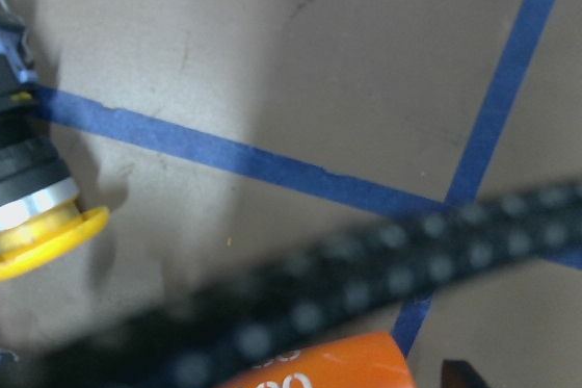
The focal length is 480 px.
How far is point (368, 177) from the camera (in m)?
0.160
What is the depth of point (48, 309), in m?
0.165
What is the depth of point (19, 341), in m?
0.168
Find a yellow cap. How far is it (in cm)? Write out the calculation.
Location: (60, 229)
Edge pixels: (31, 218), (50, 261)
Apparent size = sqrt((50 - 31)**2 + (261 - 218)**2) = 47 px
Physical size ~ 1.3 cm
Distance = focal length * physical size / apparent size = 480 * 1.3 / 47 = 13.3 cm
